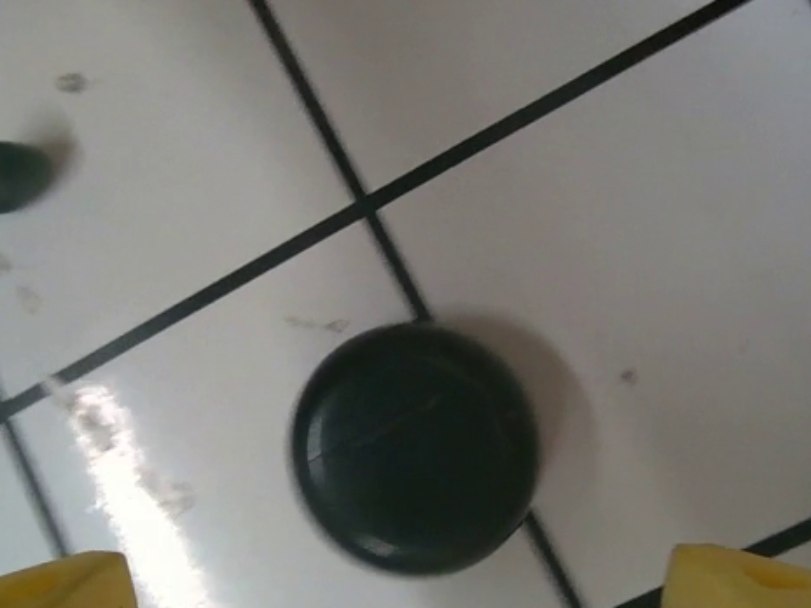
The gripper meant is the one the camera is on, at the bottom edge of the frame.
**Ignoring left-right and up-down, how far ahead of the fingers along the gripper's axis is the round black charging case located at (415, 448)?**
The round black charging case located at (415, 448) is 3.7 centimetres ahead.

